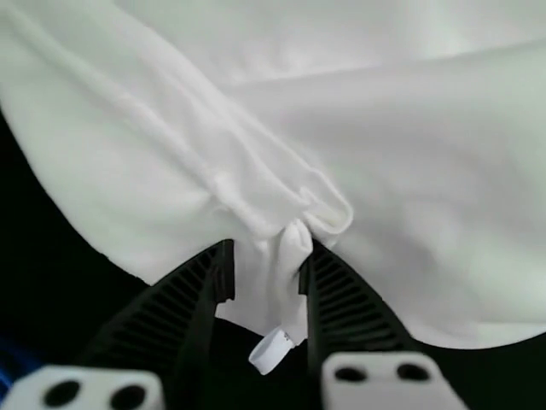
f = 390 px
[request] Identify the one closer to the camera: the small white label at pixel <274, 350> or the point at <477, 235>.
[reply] The point at <477, 235>
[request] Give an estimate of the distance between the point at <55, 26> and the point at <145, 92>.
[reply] 40 millimetres
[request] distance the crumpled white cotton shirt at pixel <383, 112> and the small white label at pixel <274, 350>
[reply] 102 millimetres
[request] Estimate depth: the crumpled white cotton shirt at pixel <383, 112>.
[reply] 127 millimetres
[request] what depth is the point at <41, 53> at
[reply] 145 millimetres
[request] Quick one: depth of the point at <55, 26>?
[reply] 142 millimetres
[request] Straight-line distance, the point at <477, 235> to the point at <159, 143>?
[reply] 120 millimetres
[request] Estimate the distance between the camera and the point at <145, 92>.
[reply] 142 millimetres
